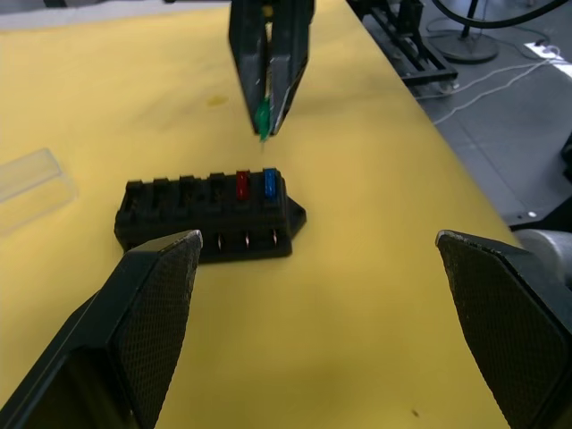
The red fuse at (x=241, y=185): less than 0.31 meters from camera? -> Yes.
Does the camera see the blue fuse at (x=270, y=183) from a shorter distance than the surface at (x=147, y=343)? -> No.
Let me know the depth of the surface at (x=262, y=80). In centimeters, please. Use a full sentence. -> The surface at (x=262, y=80) has a depth from the camera of 15.9 centimeters.
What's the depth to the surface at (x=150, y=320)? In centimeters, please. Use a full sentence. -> Seen from the camera, the surface at (x=150, y=320) lies at a depth of 6.7 centimeters.
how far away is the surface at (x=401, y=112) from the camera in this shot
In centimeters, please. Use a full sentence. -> The surface at (x=401, y=112) sits 29.0 centimeters from the camera.
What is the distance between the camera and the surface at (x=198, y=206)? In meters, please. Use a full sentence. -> The surface at (x=198, y=206) sits 0.189 meters from the camera.
